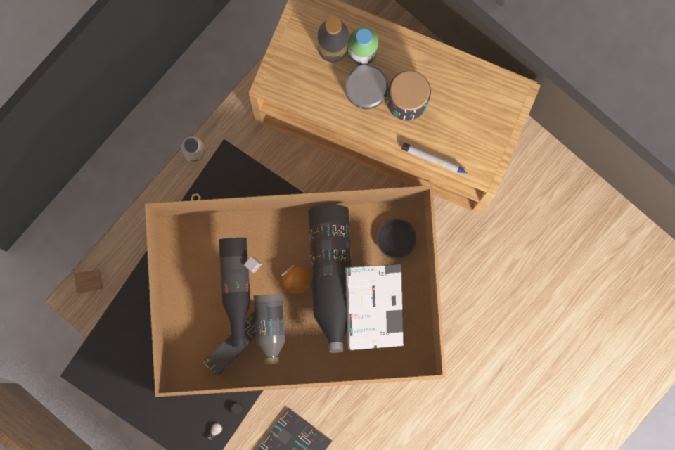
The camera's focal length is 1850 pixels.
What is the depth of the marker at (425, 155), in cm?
362.2
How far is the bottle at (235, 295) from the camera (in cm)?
392.1
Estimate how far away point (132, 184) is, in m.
4.76
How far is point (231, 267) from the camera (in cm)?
392.0
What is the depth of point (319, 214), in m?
3.95
